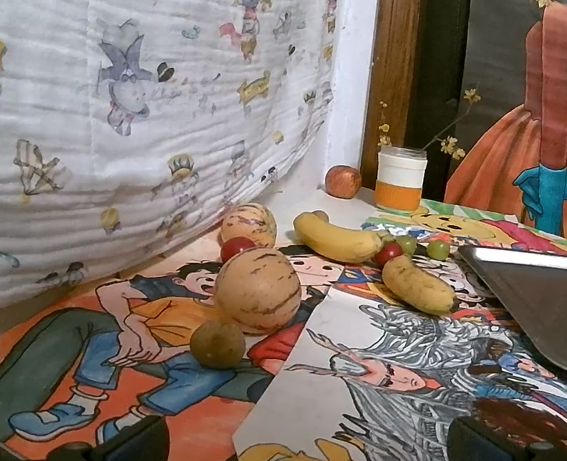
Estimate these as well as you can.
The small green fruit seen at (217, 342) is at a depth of 21 centimeters.
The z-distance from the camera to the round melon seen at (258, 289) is 24 centimeters.
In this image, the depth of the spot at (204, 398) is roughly 19 centimeters.
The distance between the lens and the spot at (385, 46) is 75 centimeters.
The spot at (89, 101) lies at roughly 23 centimeters from the camera.
